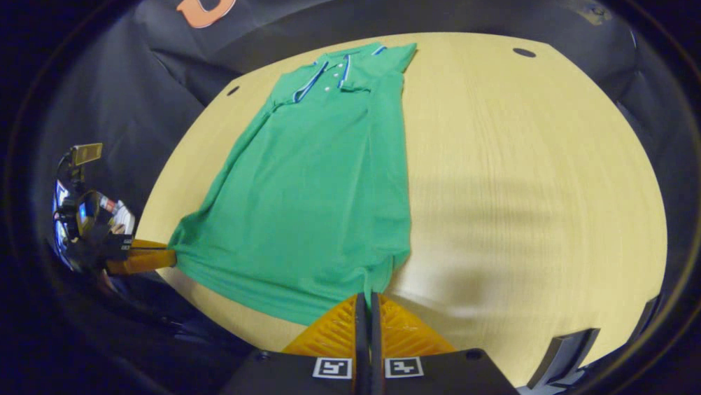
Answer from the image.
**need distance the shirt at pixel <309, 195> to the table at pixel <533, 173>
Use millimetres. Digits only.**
245

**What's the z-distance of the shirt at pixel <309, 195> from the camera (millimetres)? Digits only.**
247

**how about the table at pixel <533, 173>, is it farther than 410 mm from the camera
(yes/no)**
No.

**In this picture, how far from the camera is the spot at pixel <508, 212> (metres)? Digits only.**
0.167

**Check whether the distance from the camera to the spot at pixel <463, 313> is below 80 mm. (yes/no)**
No.

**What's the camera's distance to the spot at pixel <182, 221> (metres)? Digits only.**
0.273

